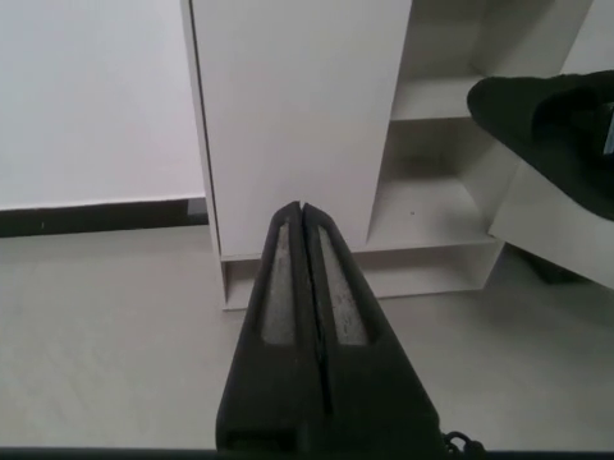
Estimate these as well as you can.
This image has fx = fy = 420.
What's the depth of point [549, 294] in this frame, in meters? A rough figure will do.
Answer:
Maybe 0.73 m.
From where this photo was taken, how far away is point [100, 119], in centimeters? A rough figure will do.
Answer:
63 cm from the camera.
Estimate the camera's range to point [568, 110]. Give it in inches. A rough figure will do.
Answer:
It's 13 in away.
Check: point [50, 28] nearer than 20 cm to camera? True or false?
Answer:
false
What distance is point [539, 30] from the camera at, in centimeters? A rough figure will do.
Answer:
53 cm or so.
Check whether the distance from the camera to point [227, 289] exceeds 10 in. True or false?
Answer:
true
